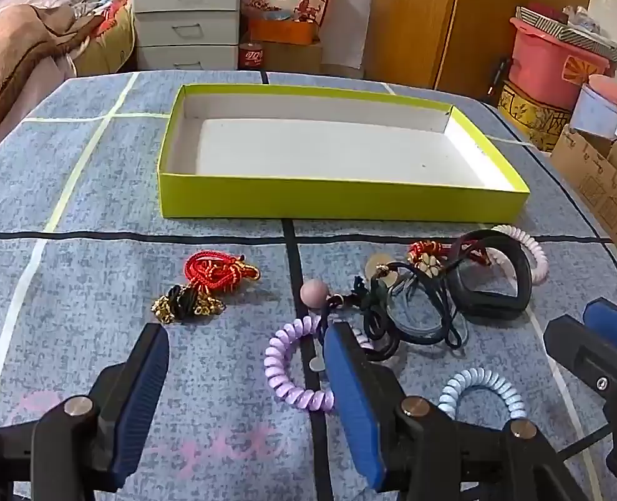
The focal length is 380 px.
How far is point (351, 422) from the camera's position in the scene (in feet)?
0.290

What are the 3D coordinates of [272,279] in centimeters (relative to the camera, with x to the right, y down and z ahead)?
(-2.0, 1.6, 21.2)

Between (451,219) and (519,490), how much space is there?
0.235 metres

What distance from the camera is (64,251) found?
194mm

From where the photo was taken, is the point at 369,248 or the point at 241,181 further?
the point at 369,248

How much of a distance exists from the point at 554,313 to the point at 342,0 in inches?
70.48

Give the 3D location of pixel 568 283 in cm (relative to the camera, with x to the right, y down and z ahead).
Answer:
(20.6, 2.8, 25.0)

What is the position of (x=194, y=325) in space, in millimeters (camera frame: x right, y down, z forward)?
(-56, 38, 182)

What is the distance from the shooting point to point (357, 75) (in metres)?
1.790

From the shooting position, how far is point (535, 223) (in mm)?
297

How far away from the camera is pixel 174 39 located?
1167mm

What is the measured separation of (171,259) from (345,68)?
1.850m

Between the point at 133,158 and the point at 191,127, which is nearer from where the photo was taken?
the point at 133,158

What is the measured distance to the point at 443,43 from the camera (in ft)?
3.231

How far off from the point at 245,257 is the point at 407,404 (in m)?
0.153

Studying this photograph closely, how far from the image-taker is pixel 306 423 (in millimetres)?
155

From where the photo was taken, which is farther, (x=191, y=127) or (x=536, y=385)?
(x=191, y=127)

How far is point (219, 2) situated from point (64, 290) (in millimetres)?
1275

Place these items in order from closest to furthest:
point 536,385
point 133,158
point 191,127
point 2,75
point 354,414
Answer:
point 354,414 < point 536,385 < point 133,158 < point 191,127 < point 2,75

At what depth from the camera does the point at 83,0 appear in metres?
1.053

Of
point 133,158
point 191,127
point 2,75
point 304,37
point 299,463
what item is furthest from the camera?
point 304,37

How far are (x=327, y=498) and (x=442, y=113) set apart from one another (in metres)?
0.364

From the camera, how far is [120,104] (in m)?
0.335
